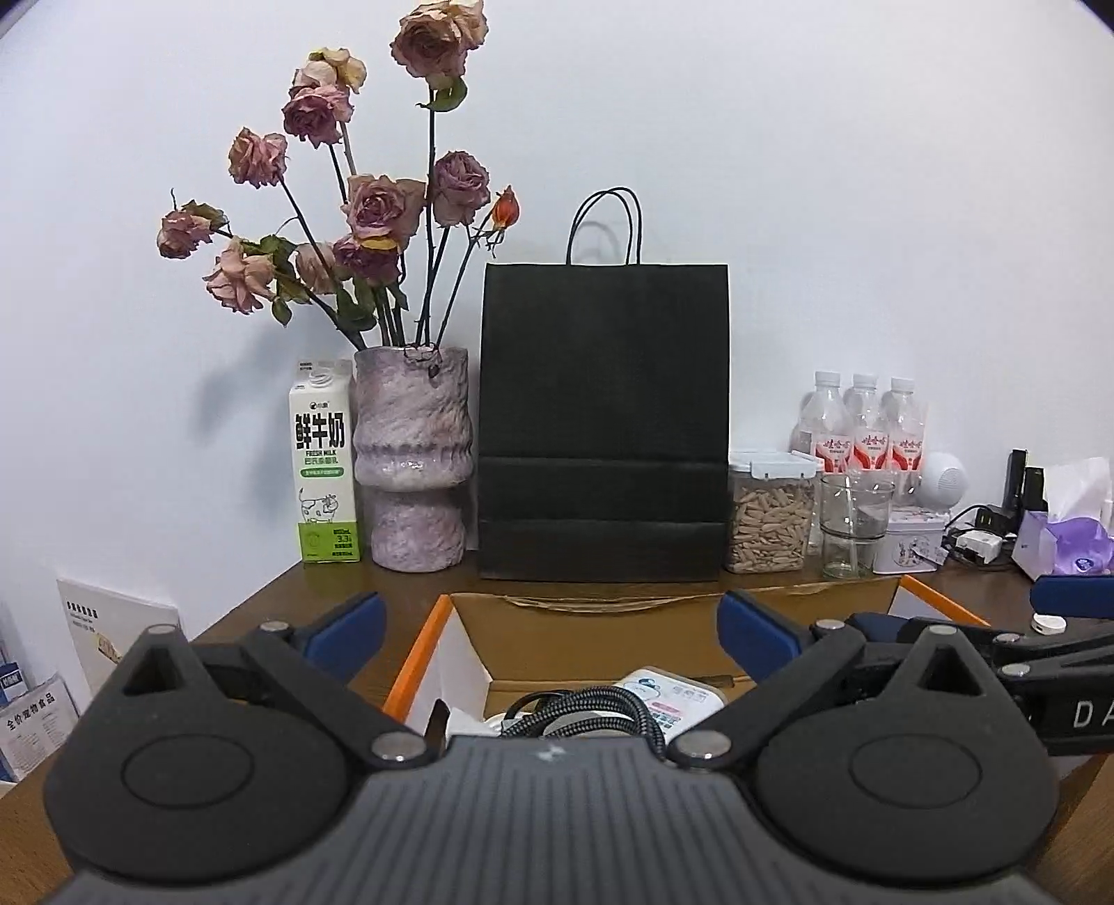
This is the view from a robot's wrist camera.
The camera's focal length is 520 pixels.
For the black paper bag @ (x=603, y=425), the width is 9.9 inches.
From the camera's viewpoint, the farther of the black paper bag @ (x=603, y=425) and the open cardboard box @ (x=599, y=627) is the black paper bag.
